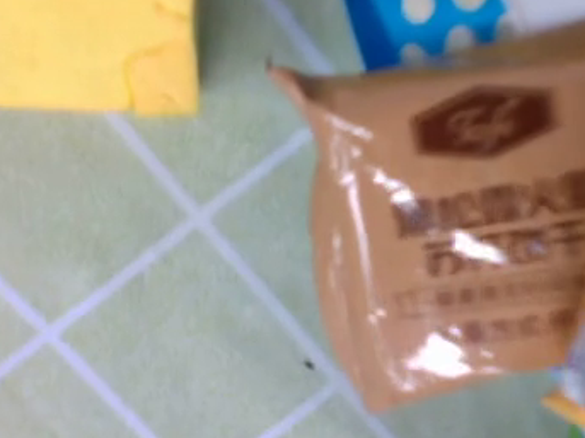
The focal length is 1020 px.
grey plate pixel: Not in view
brown foil packet position in the image: (468, 236)
the surface at (311, 312) depth value: 22.2 cm
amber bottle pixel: Not in view
